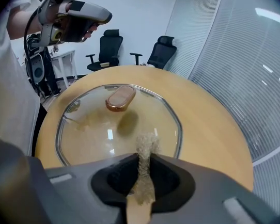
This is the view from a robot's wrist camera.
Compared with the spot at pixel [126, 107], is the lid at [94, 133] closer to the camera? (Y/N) N
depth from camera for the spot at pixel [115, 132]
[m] 0.161 meters
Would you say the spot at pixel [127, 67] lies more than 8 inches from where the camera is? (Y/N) Y
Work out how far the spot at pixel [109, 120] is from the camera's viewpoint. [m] 0.179 meters
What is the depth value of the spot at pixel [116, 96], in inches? 5.3 inches
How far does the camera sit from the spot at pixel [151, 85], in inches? 13.9 inches
